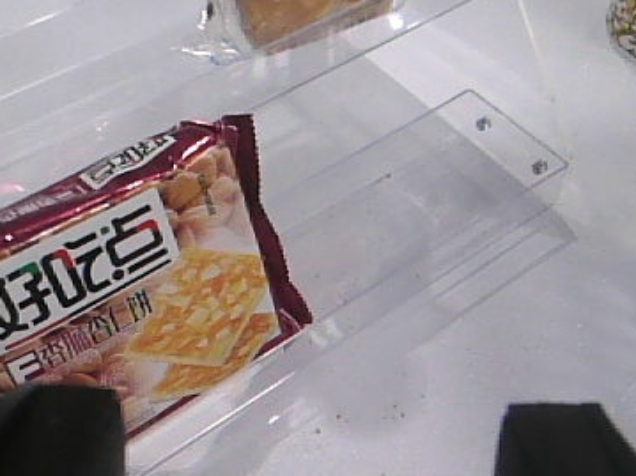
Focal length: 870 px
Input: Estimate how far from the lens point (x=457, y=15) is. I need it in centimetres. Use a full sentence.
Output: Point (x=457, y=15) sits 61.0cm from the camera.
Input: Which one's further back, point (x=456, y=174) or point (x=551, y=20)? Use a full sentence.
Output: When point (x=456, y=174) and point (x=551, y=20) are compared by camera distance, the farther is point (x=551, y=20).
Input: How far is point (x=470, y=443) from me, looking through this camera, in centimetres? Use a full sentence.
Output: Along the camera's viewing axis, point (x=470, y=443) is 40.1cm out.
